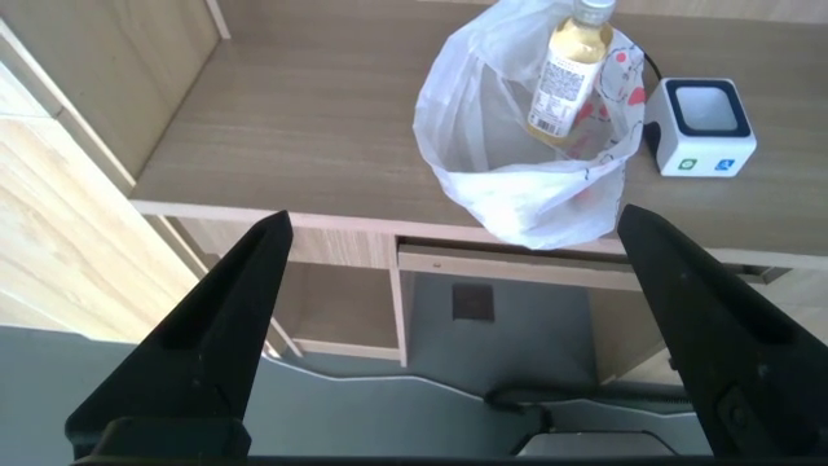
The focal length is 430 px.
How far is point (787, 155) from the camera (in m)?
0.545
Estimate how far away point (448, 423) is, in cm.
103.7
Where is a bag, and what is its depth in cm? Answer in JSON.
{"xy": [536, 189], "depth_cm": 42.1}
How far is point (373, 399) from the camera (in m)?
1.071
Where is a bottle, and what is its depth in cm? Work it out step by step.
Pixel: (582, 36)
Edges: (548, 58), (594, 77)
Span in the image = sqrt((594 - 548)^2 + (77 - 58)^2) = 50 px
Physical span ≈ 5.5 cm
Distance = focal length * physical span / span in the image = 430 * 5.5 / 50 = 47.3 cm
